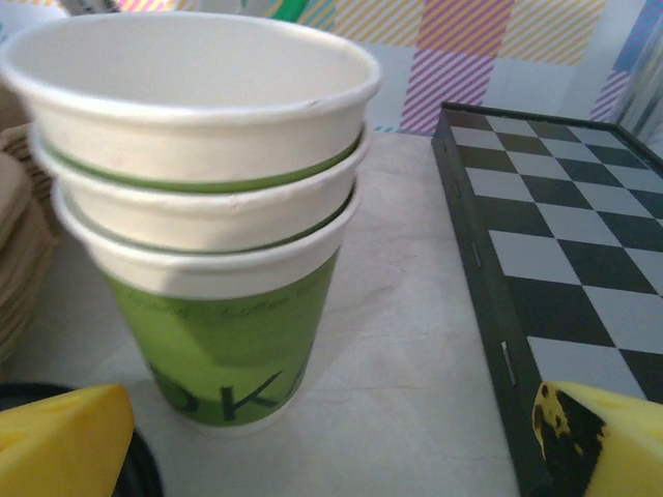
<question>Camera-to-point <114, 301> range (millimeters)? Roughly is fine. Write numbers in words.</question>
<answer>two hundred twenty-two millimetres</answer>
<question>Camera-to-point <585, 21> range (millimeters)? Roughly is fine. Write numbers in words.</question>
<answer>four hundred twelve millimetres</answer>
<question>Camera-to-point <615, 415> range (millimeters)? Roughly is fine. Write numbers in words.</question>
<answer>seventy-one millimetres</answer>
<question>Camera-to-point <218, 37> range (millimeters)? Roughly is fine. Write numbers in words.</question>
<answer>one hundred thirty-one millimetres</answer>
